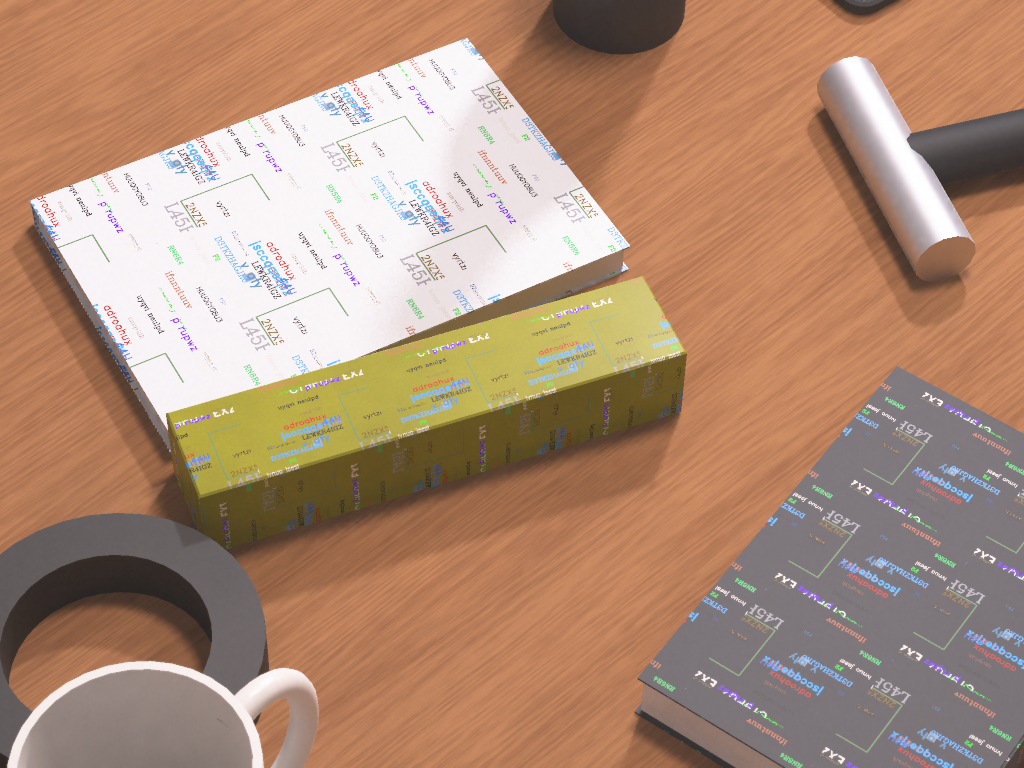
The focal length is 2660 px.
The distance from the hammer @ (x=917, y=163) to the box @ (x=426, y=413) is 24.9 cm.
As the crow flies, the book @ (x=326, y=233) to the spot at pixel (x=196, y=229) is 5.4 cm.
Along the camera's viewing axis, the box @ (x=426, y=413) is 100.7 cm out.
In camera coordinates, the book @ (x=326, y=233) has a depth of 109.6 cm.
Along the camera's viewing axis, the spot at pixel (x=222, y=325) is 106.3 cm out.
Measured from the camera, the hammer @ (x=917, y=163) is 111.0 cm away.
The range from the camera to the spot at pixel (x=221, y=282) is 107.8 cm.
In this image, the depth of the spot at pixel (x=45, y=251) is roughly 110.8 cm.
